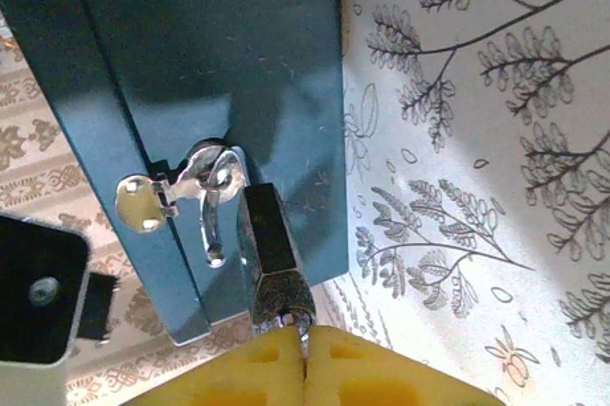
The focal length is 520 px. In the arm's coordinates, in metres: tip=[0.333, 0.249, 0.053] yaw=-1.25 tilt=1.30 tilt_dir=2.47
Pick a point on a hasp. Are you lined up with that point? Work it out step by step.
Hasp: at (195, 179)
Spot straight below the gripper: (497, 284)
Offset right in the picture ≈ -0.059 m
Offset up in the picture ≈ -0.025 m (as if seen from straight overhead; perspective puts the point's pixel above the landing spot)
Picture right, in the arm's axes = (cos(yaw), sin(yaw)) = (cos(-1.25), sin(-1.25)) = (0.315, -0.949)
Picture up, in the arm's axes = (-sin(yaw), cos(yaw)) = (0.949, 0.315)
Move = offset right × picture right + offset up × picture up = -0.059 × (0.315, -0.949) + (-0.025) × (0.949, 0.315) = (-0.042, 0.048) m
Target = tip + move = (0.333, 0.249) + (-0.042, 0.048) = (0.291, 0.297) m
Distance to move = √((-0.042)² + 0.048²) = 0.064 m
Lined up (within 0.02 m)? 0.064 ≥ 0.02, so no
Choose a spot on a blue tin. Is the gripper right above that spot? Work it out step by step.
Blue tin: at (175, 13)
Spot straight below the gripper: (497, 284)
Offset right in the picture ≈ -0.075 m
Offset up in the picture ≈ 0.018 m
Picture right, in the arm's axes = (cos(yaw), sin(yaw)) = (cos(-1.25), sin(-1.25)) = (0.315, -0.949)
Picture up, in the arm's axes = (-sin(yaw), cos(yaw)) = (0.949, 0.315)
Move = offset right × picture right + offset up × picture up = -0.075 × (0.315, -0.949) + 0.018 × (0.949, 0.315) = (-0.007, 0.077) m
Target = tip + move = (0.333, 0.249) + (-0.007, 0.077) = (0.326, 0.326) m
Distance to move = √((-0.007)² + 0.077²) = 0.077 m
Lined up (within 0.02 m)? 0.077 ≥ 0.02, so no
